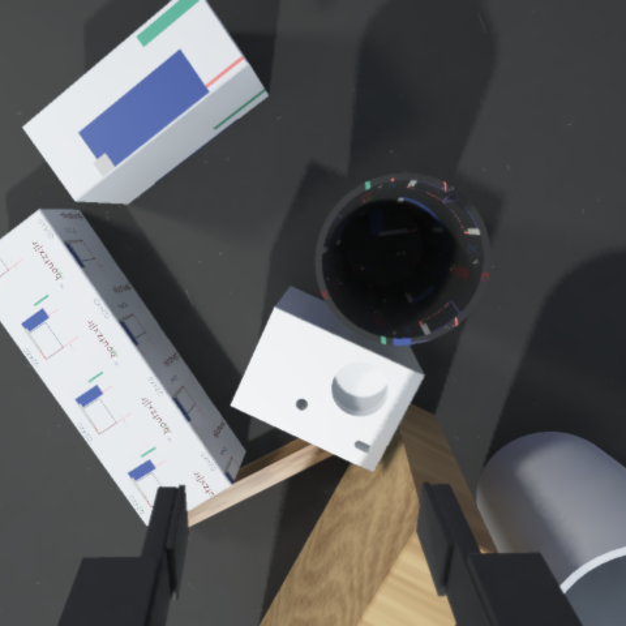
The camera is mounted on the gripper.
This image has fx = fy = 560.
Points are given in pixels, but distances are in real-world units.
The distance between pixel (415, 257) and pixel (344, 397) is 3.8 inches.
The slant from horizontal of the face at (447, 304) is 84 degrees.
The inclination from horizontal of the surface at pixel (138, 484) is 0 degrees.
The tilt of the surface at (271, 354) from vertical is 90 degrees.
